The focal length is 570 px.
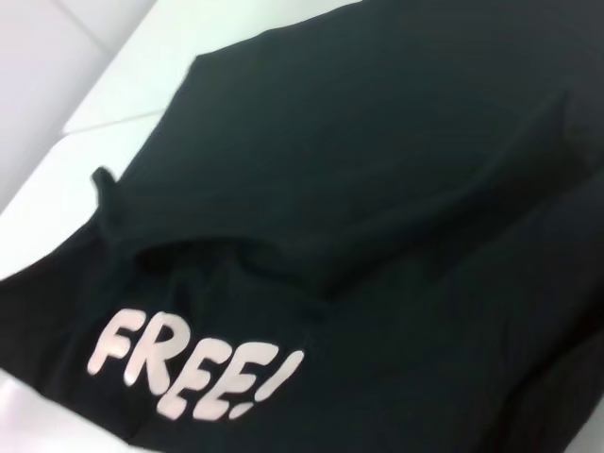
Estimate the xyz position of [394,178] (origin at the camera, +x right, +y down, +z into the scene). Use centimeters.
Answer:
(5.6, -3.2, 36.4)

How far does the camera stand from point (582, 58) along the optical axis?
338 millimetres

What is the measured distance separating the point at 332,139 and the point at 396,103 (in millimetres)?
53

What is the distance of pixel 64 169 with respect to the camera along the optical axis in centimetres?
75.9

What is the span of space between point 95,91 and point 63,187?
0.23m

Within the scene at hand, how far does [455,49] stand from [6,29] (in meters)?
0.70

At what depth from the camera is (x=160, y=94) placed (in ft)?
2.31

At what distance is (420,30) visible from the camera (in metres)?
0.45

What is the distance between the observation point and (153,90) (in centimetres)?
73.1

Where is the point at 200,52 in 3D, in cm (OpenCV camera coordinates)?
(-13.3, -21.8, 71.3)

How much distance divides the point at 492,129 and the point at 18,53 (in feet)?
2.49

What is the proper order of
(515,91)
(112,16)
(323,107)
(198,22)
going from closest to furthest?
1. (515,91)
2. (323,107)
3. (198,22)
4. (112,16)

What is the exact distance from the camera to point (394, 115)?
404 millimetres

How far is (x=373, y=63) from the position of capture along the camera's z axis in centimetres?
45.4

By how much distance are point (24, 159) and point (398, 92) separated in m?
0.66

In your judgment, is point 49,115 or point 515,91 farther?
point 49,115

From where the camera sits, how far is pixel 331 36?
1.696 feet

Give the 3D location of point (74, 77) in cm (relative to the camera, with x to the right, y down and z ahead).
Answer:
(-36.8, -23.8, 91.1)

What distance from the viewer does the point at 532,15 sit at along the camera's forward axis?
0.39m

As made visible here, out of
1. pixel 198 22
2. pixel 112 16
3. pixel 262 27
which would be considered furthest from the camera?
pixel 112 16

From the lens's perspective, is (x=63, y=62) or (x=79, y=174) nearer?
(x=79, y=174)

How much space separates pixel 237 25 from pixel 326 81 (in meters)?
0.27

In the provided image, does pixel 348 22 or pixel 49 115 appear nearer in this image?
pixel 348 22
